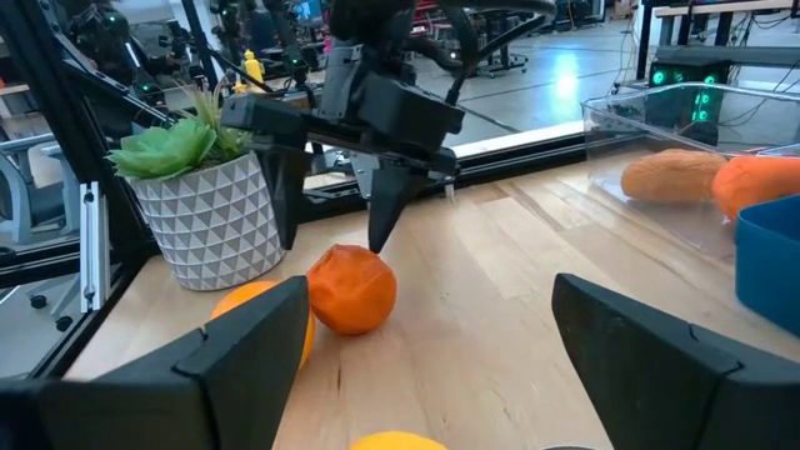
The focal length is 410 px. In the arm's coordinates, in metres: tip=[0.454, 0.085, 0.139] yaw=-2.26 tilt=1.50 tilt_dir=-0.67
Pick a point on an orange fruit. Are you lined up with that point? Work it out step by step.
Orange fruit: at (351, 279)
Going straight down, the gripper lands: below the image
Offset right in the image ≈ -0.064 m
Offset up in the image ≈ 0.169 m
Image right, in the arm's axes = (cos(yaw), sin(yaw)) = (cos(-2.26), sin(-2.26)) = (-0.636, -0.772)
Image up, in the arm's axes = (-sin(yaw), cos(yaw)) = (0.772, -0.636)
Move = offset right * image right + offset up * image up = -0.064 * (-0.636, -0.772) + 0.169 * (0.772, -0.636) = (0.171, -0.058) m
Target = tip + move = (0.454, 0.085) + (0.171, -0.058) = (0.625, 0.027) m
Distance to move = sqrt(0.171^2 + (-0.058)^2) = 0.181 m
Lined up (within 0.02 m)? 0.181 >= 0.02, so no
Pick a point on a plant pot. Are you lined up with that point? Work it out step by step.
Plant pot: at (206, 208)
Going straight down, the gripper lands: below the image
Offset right in the image ≈ -0.202 m
Offset up in the image ≈ 0.256 m
Image right, in the arm's axes = (cos(yaw), sin(yaw)) = (cos(-2.26), sin(-2.26)) = (-0.636, -0.772)
Image up, in the arm's axes = (-sin(yaw), cos(yaw)) = (0.772, -0.636)
Move = offset right * image right + offset up * image up = -0.202 * (-0.636, -0.772) + 0.256 * (0.772, -0.636) = (0.326, -0.007) m
Target = tip + move = (0.454, 0.085) + (0.326, -0.007) = (0.780, 0.078) m
Distance to move = sqrt(0.326^2 + (-0.007)^2) = 0.326 m
Lined up (within 0.02 m)? 0.326 >= 0.02, so no
